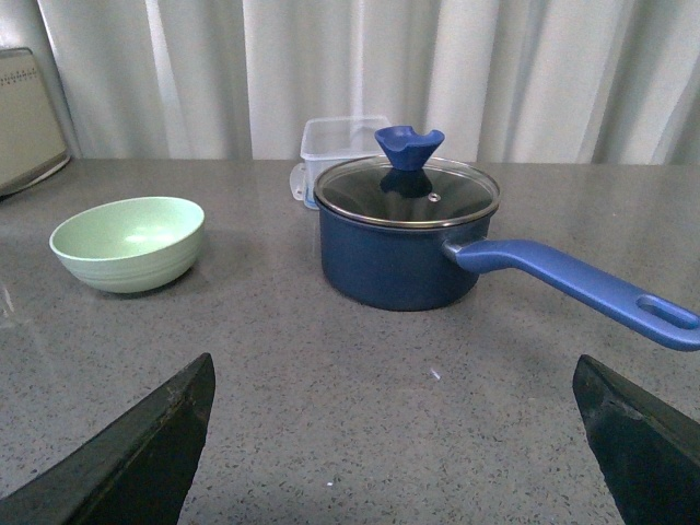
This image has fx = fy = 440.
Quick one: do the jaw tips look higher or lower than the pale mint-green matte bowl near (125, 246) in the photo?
Lower
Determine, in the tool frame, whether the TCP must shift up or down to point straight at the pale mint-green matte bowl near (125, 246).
Down
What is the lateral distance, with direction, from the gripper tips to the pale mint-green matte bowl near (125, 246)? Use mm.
Left: 250 mm
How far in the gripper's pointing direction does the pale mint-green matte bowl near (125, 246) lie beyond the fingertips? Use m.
0.336 m
